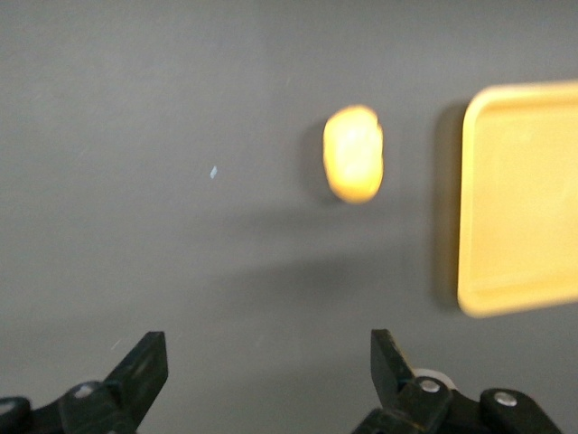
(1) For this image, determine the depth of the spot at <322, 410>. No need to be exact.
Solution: Roughly 452 millimetres.
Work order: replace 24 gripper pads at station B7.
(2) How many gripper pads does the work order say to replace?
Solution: The work order says to replace 24 gripper pads.
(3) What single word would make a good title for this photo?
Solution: Reach
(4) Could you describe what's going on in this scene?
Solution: A rounded yellow object and a yellow tray, partly cut off by the right edge, rest on a plain grey surface. Two dark gripper fingers reach in from the bottom of the view.
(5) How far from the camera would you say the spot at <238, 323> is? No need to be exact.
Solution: Around 407 millimetres.
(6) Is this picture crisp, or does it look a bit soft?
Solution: A bit soft and blurry.
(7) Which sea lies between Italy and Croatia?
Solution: The Adriatic Sea lies between Italy and Croatia.
